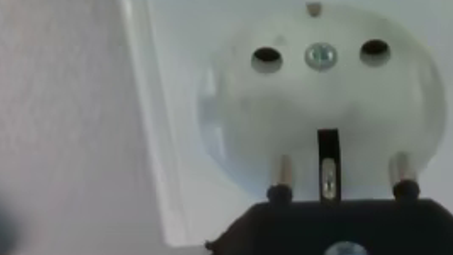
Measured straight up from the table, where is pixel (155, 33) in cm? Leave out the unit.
5.0
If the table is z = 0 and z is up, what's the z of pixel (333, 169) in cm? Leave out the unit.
4.2
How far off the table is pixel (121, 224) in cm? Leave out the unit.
0.0
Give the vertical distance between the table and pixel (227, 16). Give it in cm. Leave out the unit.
5.0
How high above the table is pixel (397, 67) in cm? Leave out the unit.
3.5
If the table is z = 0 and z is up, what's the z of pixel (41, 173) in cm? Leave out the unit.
0.0
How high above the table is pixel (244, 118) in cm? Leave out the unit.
4.0
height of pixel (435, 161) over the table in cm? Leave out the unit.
5.0
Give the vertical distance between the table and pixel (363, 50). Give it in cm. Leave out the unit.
3.2
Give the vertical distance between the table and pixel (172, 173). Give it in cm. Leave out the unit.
4.9
